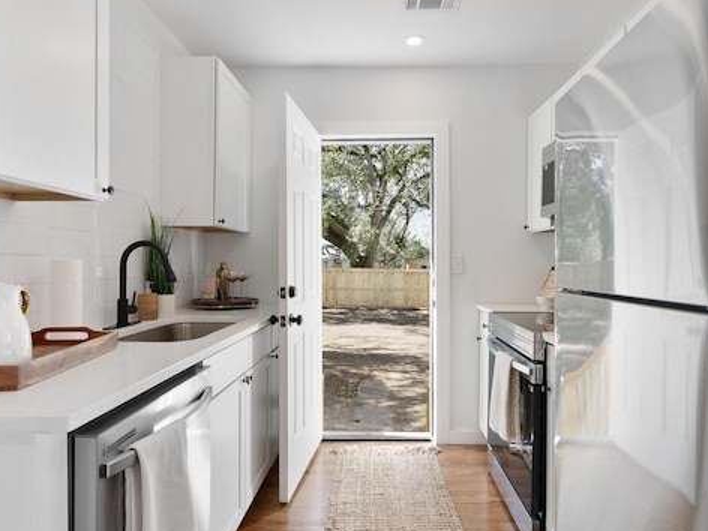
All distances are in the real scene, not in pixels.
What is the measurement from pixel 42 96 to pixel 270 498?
82.5 inches

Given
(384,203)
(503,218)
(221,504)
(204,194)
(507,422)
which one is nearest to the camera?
(221,504)

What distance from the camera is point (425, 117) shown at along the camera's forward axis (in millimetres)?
3678

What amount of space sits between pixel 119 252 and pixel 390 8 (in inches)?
69.1

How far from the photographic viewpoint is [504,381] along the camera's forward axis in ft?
8.48

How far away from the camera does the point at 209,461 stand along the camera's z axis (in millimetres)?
1761

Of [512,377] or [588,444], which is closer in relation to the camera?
[588,444]

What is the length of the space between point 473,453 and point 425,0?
8.36ft

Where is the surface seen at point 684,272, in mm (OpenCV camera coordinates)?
(541, 11, 918)

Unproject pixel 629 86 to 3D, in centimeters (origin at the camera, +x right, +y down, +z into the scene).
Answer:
(53, -35, 110)

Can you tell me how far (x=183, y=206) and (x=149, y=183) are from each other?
0.70ft

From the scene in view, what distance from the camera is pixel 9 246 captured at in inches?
72.6

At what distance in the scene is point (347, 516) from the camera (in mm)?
2585

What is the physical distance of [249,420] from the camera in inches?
98.6

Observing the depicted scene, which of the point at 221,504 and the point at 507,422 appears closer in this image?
the point at 221,504

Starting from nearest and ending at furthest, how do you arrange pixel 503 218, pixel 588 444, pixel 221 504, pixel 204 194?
1. pixel 588 444
2. pixel 221 504
3. pixel 204 194
4. pixel 503 218

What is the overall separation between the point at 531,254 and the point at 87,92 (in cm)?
276

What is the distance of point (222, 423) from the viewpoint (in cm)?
210

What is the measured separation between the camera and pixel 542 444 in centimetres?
221

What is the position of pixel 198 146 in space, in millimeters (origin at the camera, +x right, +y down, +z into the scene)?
(-825, -633, 3068)

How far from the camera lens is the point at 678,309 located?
94cm

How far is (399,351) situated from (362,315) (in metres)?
0.53

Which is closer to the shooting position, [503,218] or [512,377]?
[512,377]
